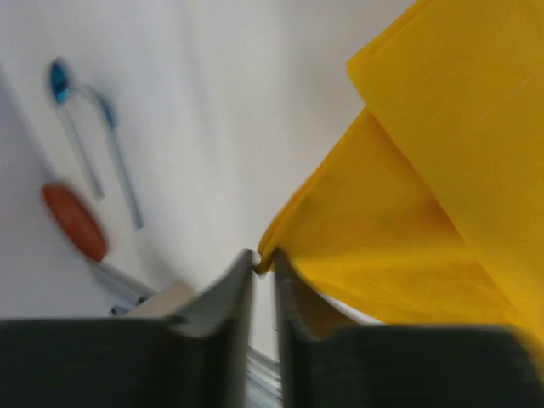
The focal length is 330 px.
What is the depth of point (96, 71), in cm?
36.1
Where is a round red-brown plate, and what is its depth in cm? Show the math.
Location: (74, 218)
Opposite edges: (47, 183), (103, 257)
Size in the image = √((103 - 47)² + (257 - 183)²) = 93 px
Actual size ≈ 17.3 cm
Depth = focal length × actual size / size in the image = 330 × 17.3 / 93 = 61.4 cm
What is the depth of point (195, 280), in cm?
48.5
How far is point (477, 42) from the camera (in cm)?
12.9
